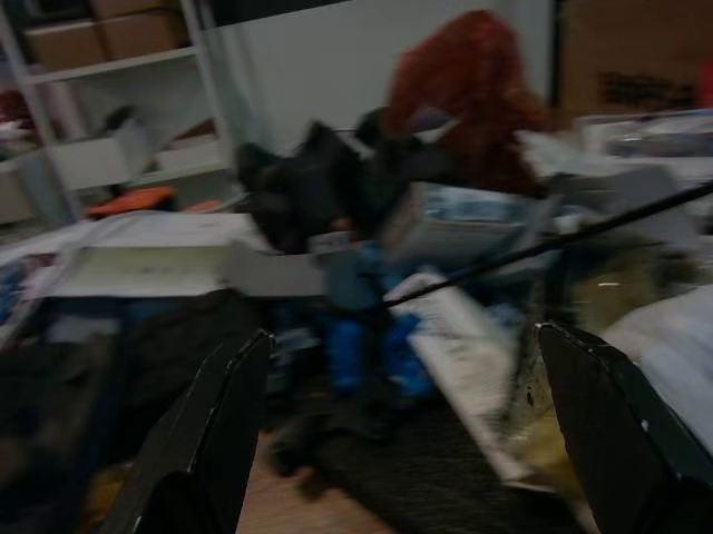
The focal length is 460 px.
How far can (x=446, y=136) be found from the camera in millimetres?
332

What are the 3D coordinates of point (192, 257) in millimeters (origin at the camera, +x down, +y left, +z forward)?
(-3, 124, 322)

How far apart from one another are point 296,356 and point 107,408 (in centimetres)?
10.2

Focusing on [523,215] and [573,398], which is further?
[523,215]

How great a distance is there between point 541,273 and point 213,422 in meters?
0.218

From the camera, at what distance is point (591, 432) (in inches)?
3.27

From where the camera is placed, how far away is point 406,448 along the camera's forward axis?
211 mm

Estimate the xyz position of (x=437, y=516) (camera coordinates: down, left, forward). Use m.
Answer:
(0.103, -0.029, 0.182)

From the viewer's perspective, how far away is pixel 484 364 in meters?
0.210

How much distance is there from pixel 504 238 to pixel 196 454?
24.0 cm

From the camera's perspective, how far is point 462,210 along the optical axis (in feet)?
0.824

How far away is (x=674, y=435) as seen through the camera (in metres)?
0.067

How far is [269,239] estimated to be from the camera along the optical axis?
11.20 inches

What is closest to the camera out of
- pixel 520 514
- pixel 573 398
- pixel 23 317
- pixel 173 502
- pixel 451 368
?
pixel 173 502

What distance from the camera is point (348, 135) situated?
0.348 meters

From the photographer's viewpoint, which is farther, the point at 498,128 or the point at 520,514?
the point at 498,128

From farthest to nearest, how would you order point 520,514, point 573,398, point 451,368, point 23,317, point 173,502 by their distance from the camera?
1. point 23,317
2. point 451,368
3. point 520,514
4. point 573,398
5. point 173,502

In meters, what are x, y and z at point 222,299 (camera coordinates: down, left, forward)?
(0.024, 0.092, 0.289)

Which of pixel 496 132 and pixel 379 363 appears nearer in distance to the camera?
pixel 379 363

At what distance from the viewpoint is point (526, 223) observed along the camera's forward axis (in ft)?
0.875

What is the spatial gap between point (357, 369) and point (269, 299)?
0.233 ft

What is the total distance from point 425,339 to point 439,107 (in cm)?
16.7
